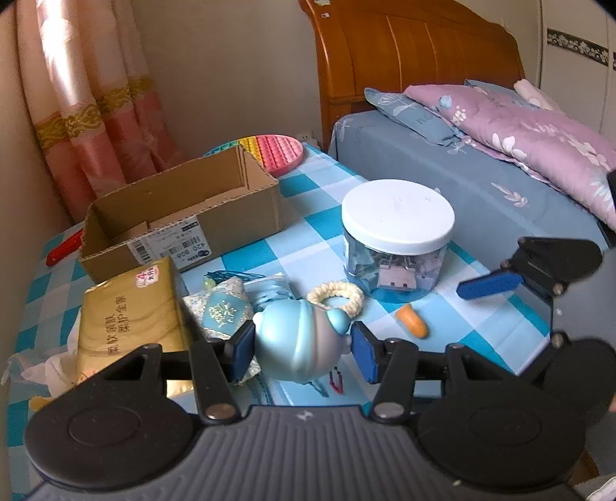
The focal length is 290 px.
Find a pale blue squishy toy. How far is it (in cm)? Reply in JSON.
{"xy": [300, 340], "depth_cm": 12.7}
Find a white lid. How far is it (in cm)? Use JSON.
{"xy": [394, 216], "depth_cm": 21.7}
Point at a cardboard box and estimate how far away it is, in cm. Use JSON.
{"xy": [200, 230], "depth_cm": 26.8}
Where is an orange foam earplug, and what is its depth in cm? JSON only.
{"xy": [411, 320], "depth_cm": 21.2}
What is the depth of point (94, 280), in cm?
23.2
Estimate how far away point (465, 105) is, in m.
0.71
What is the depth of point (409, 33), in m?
0.93
